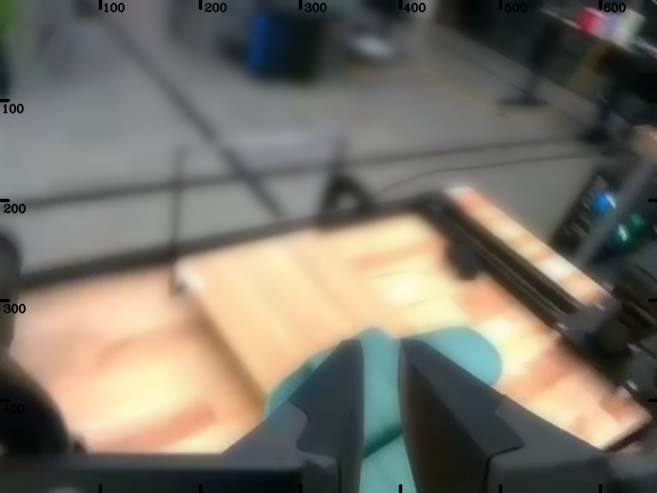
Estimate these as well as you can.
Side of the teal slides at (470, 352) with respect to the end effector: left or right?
Right.
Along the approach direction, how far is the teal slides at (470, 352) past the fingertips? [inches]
About 13.7 inches.
